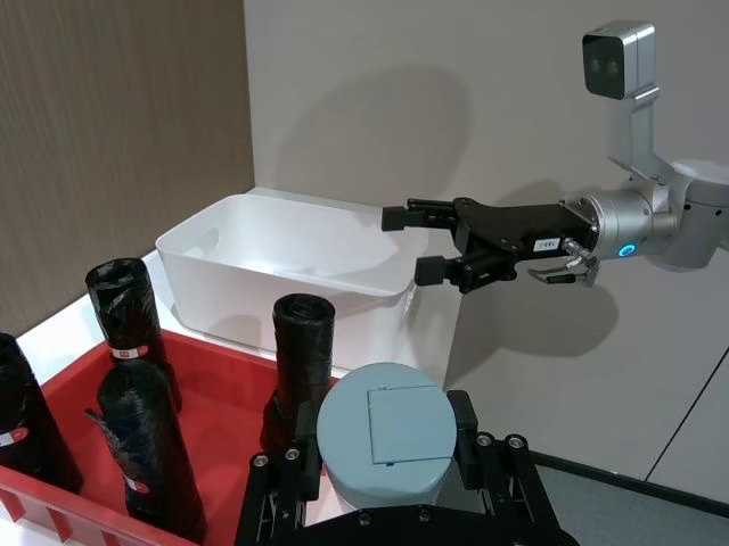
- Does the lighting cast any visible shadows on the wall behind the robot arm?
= Yes, the lighting casts soft shadows on the wall behind the robot arm.
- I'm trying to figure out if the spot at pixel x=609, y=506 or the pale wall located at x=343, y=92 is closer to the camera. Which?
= pale wall located at x=343, y=92
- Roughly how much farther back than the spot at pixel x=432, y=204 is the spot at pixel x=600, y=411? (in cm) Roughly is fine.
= 72
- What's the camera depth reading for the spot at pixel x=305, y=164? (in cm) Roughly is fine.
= 95
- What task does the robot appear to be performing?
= The robot appears to be picking up and moving items between containers.
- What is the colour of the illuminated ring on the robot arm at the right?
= The illuminated ring on the robot arm is blue.
